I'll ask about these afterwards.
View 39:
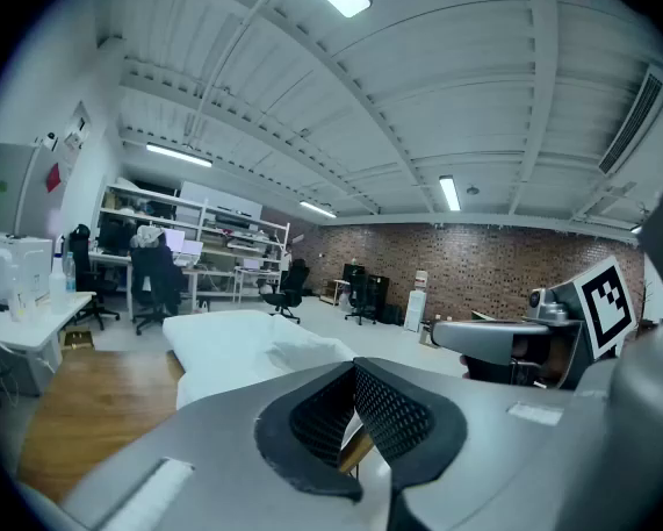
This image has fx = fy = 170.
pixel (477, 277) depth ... 9.2 ft
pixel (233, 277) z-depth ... 11.3 ft
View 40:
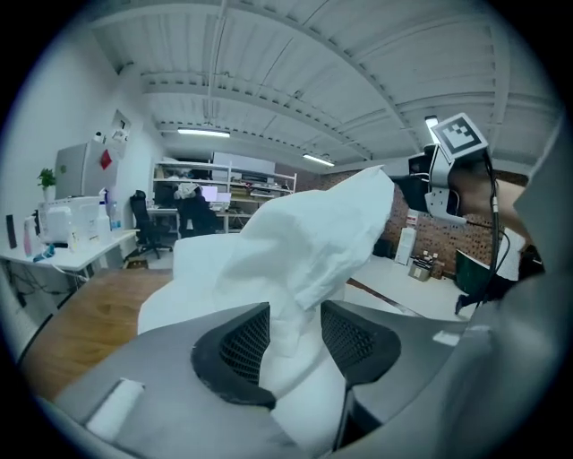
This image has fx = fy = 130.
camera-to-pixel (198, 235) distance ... 6.1 ft
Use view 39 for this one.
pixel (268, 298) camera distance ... 8.7 ft
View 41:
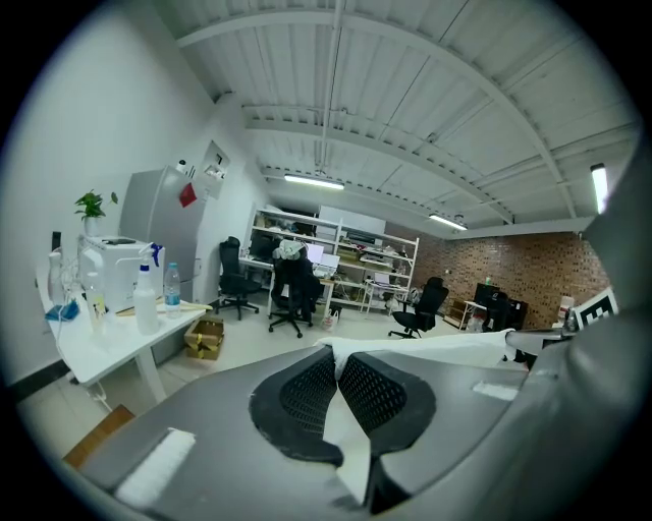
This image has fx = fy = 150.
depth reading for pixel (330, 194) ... 12.0 ft
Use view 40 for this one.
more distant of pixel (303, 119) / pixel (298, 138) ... pixel (298, 138)
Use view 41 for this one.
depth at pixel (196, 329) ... 3.6 ft
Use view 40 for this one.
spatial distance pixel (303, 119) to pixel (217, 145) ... 8.2 ft
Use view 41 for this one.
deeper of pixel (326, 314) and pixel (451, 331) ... pixel (451, 331)
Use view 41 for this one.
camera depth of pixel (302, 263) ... 5.8 ft
